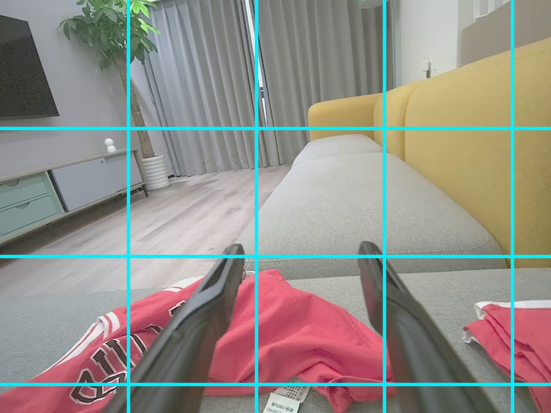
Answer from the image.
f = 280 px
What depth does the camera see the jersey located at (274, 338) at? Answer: 23.8 cm.
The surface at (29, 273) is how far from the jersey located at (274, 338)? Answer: 191.0 cm.
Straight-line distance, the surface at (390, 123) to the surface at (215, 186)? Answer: 190.0 cm.
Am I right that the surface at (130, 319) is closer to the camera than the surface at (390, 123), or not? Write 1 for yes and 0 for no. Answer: 1
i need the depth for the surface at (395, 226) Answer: 55.2 cm.
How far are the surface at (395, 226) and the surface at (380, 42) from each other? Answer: 329.7 cm.
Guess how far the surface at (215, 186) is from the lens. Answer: 301.9 cm.
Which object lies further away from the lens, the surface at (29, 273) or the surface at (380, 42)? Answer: The surface at (380, 42).
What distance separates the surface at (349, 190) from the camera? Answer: 80.6 cm.
